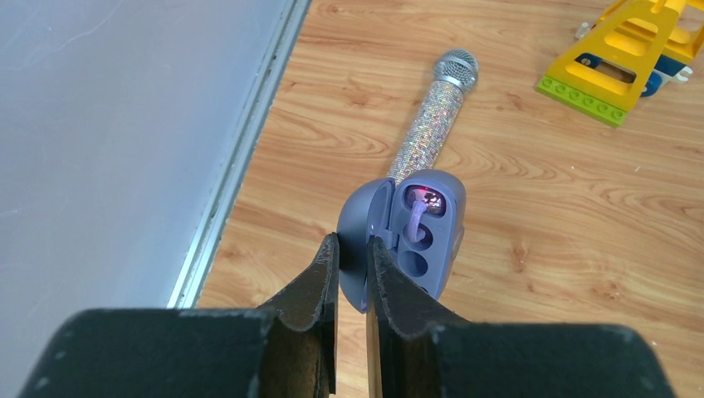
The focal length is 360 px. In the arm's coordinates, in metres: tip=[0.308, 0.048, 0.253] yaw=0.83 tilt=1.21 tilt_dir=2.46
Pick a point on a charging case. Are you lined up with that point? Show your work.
Charging case: pixel (428, 240)
Spot straight below the gripper: (388, 290)
Error right in the image ~ 0.031 m
Error up in the image ~ 0.001 m
Image right, in the arm's axes = (cos(yaw), sin(yaw)) = (cos(0.83), sin(0.83)) = (0.675, 0.738)
Image up, in the arm's axes = (-sin(yaw), cos(yaw)) = (-0.738, 0.675)
Move = error right * image right + error up * image up = 0.031 * (0.675, 0.738) + 0.001 * (-0.738, 0.675) = (0.020, 0.024) m
New position = tip + move = (0.308, 0.048) + (0.020, 0.024) = (0.328, 0.072) m
Length of the move = sqrt(0.020**2 + 0.024**2) = 0.031 m
Lined up (within 0.02 m)? 0.031 >= 0.02, so no
